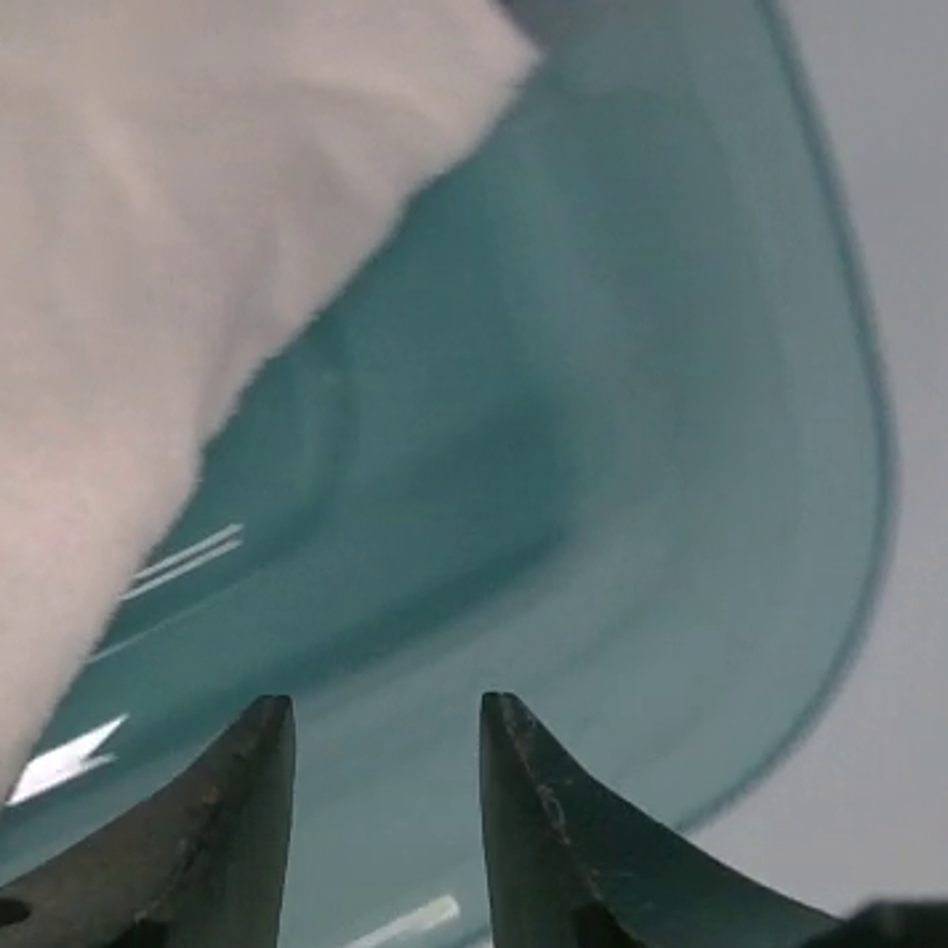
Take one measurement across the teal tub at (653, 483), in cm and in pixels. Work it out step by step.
Real size ≈ 18.1 cm
Edges: (266, 370), (828, 690)
Apparent size = sqrt((828 - 266)^2 + (690 - 370)^2) = 647 px
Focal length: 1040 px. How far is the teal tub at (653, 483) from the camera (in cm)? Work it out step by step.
Depth = focal length * real size / apparent size = 1040 * 18.1 / 647 = 29.1 cm
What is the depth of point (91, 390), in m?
0.234
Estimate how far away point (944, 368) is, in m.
0.285
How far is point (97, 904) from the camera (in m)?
0.076
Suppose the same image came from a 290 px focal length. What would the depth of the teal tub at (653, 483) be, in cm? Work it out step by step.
Depth = focal length * real size / apparent size = 290 * 18.1 / 647 = 8.1 cm
